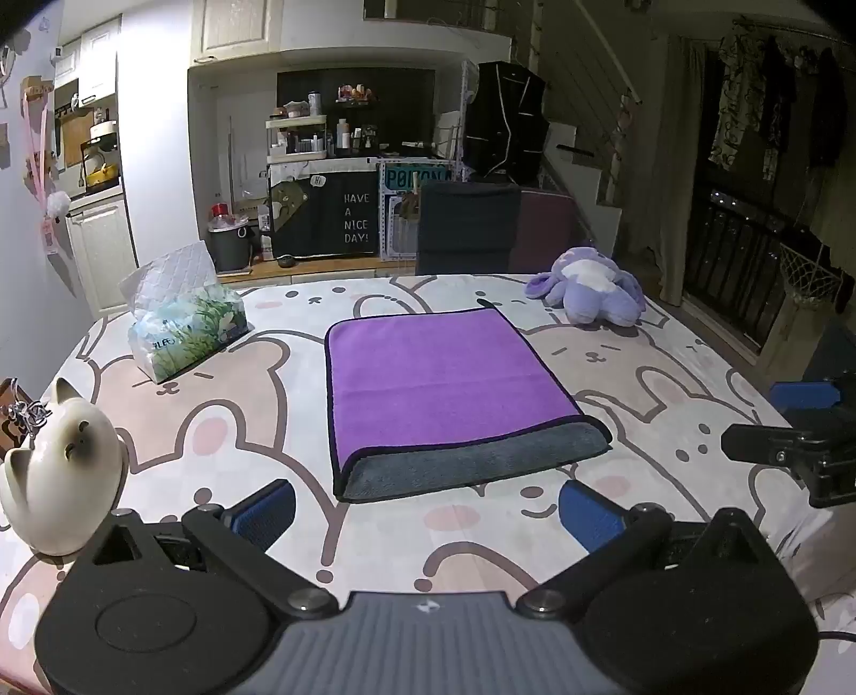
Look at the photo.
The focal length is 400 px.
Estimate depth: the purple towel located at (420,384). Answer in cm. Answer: From the lens, the purple towel located at (420,384) is about 49.1 cm away.
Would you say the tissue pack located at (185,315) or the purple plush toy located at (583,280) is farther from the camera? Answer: Between the tissue pack located at (185,315) and the purple plush toy located at (583,280), the more distant from the lens is the purple plush toy.
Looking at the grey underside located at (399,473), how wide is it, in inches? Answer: Edge to edge, the grey underside located at (399,473) spans 1.5 in.
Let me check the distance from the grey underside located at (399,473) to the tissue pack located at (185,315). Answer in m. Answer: The distance from the grey underside located at (399,473) to the tissue pack located at (185,315) is 0.372 m.
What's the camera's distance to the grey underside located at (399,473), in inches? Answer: From the viewpoint of this photo, the grey underside located at (399,473) is 14.2 in away.
